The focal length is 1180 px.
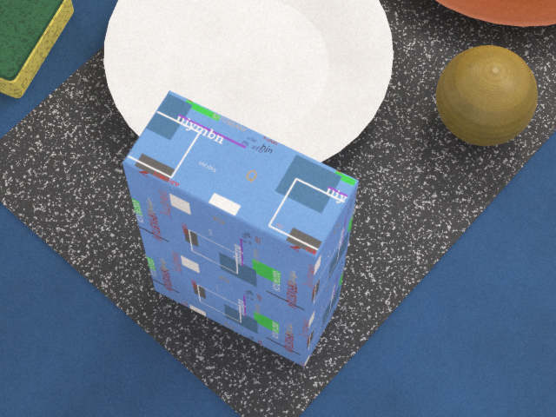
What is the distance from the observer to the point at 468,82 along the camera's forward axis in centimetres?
64.4

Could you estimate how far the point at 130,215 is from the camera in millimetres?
668

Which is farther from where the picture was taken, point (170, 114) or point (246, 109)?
point (246, 109)

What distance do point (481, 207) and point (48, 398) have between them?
0.262m

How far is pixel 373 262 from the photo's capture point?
0.658 meters

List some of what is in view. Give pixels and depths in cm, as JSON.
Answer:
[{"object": "plate", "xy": [255, 64], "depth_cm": 70.3}]

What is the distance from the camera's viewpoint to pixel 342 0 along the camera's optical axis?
710 millimetres

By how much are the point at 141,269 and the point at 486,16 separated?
0.826ft

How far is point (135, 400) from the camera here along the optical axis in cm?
62.7

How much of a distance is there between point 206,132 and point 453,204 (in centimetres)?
21.3

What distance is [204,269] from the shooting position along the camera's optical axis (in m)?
0.573

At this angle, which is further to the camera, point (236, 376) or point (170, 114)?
point (236, 376)

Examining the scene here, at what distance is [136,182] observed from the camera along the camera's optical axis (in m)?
0.514

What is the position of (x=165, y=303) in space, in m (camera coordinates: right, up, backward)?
(-0.062, -0.052, -0.647)

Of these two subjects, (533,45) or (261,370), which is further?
(533,45)

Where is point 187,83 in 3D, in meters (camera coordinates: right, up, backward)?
(-0.054, 0.074, -0.698)

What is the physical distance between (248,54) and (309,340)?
0.640 ft

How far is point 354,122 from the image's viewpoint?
0.671m
